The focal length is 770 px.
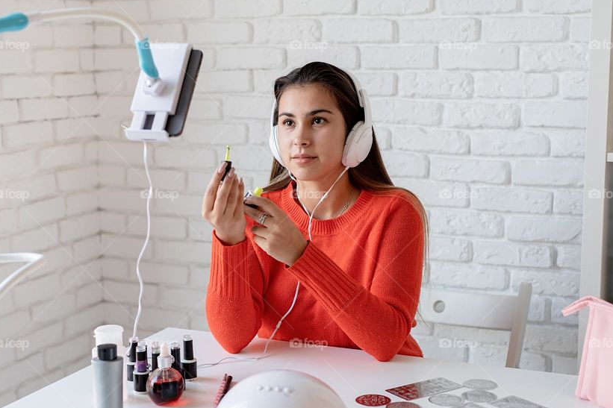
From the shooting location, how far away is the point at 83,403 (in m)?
1.29

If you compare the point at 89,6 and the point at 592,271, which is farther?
the point at 89,6

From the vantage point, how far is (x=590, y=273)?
1.67m

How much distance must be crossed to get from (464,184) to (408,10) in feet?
1.67

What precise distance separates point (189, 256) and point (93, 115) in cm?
57

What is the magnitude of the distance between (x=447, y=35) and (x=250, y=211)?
930 millimetres

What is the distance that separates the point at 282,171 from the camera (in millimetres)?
1876

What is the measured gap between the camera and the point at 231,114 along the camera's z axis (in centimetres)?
240

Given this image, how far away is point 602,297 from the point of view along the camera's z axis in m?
1.73

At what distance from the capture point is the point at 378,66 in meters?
2.20

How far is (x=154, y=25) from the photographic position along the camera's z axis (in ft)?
8.08

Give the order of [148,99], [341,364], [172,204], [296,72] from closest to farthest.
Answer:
1. [148,99]
2. [341,364]
3. [296,72]
4. [172,204]

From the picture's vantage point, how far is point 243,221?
4.92 ft

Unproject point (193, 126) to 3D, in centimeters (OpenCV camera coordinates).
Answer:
(-36, -25, 246)

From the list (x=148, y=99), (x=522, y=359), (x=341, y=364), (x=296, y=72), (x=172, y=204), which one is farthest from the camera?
(x=172, y=204)

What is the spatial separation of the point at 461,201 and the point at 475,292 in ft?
0.84

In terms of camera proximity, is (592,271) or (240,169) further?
(240,169)

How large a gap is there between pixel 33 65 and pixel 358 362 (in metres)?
1.41

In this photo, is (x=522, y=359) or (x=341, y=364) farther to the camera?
(x=522, y=359)

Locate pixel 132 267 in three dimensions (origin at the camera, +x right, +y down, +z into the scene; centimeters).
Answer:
(-59, 22, 261)

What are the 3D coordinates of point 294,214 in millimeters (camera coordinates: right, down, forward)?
(-28, 24, 1782)

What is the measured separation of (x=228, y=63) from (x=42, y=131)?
61 centimetres

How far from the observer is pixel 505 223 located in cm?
211
